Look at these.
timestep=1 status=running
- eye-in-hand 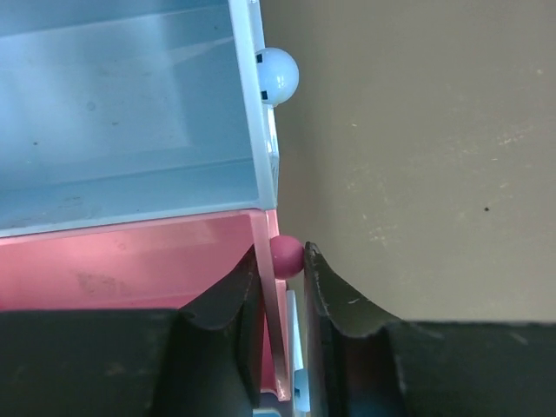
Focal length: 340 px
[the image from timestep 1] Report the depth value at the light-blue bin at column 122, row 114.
Approx. 16.2cm.
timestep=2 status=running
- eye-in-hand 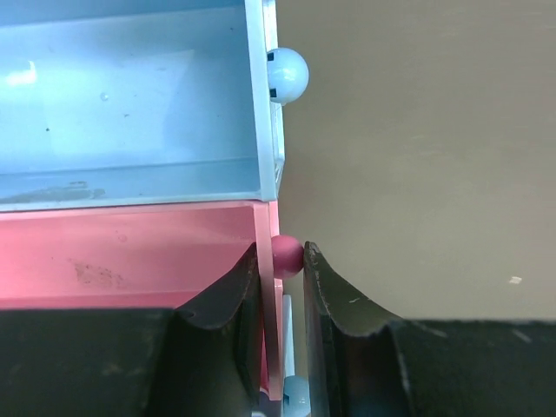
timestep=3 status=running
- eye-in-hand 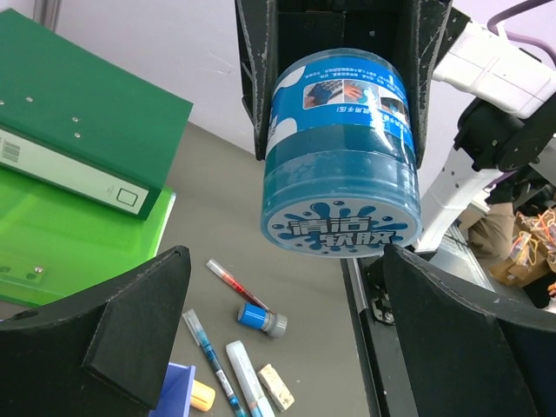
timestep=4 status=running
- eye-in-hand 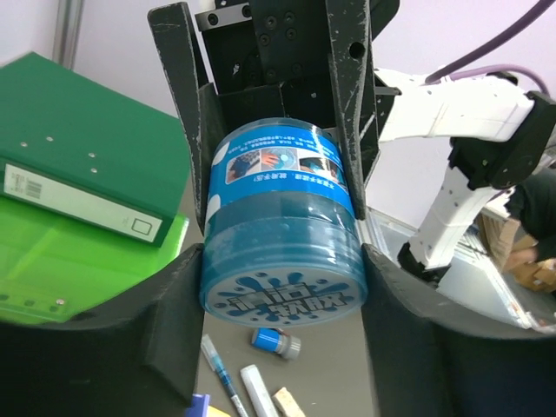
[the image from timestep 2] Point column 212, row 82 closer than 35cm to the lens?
Yes.
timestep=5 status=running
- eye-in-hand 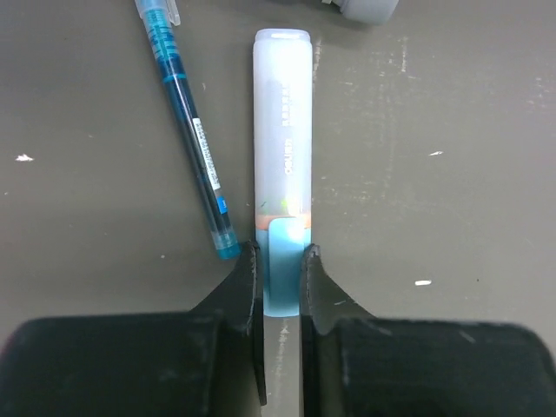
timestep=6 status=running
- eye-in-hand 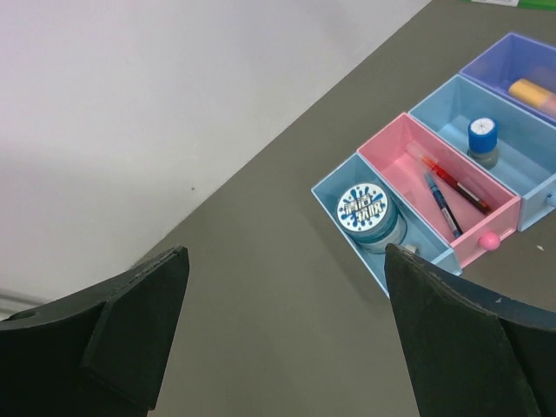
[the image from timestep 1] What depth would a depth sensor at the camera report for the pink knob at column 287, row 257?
Approx. 12.5cm.
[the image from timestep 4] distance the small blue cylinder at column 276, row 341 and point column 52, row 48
Approx. 69.1cm.
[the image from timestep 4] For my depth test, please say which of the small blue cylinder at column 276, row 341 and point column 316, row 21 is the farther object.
The small blue cylinder at column 276, row 341.
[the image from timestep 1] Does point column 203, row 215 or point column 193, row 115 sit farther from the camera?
Point column 193, row 115.
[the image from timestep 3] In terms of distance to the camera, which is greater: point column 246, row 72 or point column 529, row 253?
Point column 529, row 253.
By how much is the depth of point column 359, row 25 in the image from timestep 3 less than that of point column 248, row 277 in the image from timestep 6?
30.7cm.
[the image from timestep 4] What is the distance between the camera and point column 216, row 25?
Approx. 19.1cm.
